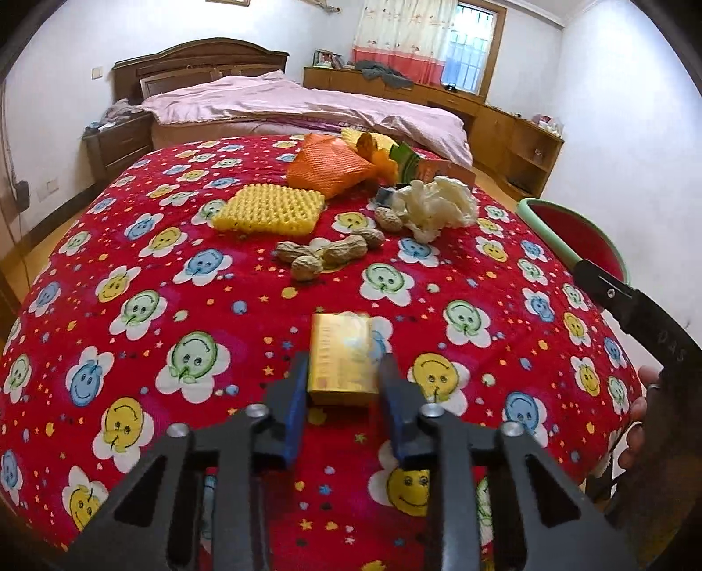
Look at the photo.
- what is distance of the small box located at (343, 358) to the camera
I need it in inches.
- 4.4in.
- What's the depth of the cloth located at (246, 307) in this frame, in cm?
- 14.4cm.
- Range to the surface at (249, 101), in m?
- 1.135m.
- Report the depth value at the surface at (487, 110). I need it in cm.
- 221.8cm.
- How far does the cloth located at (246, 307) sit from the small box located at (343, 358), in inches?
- 2.6in.
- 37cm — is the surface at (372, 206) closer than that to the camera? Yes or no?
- Yes.
